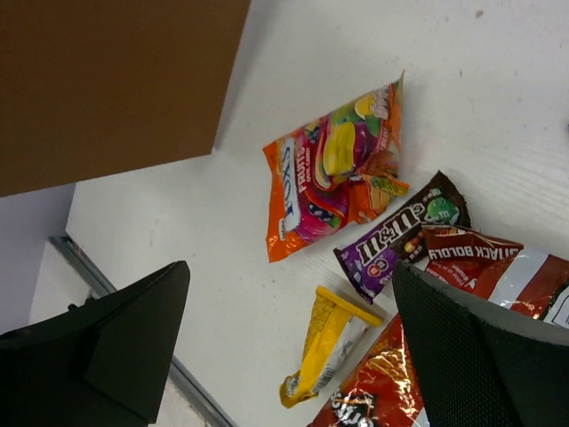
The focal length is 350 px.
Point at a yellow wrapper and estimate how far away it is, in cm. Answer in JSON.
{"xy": [339, 325], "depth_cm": 32.0}
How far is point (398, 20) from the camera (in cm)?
31.7
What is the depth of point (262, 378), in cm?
40.2
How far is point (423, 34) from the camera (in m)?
0.304
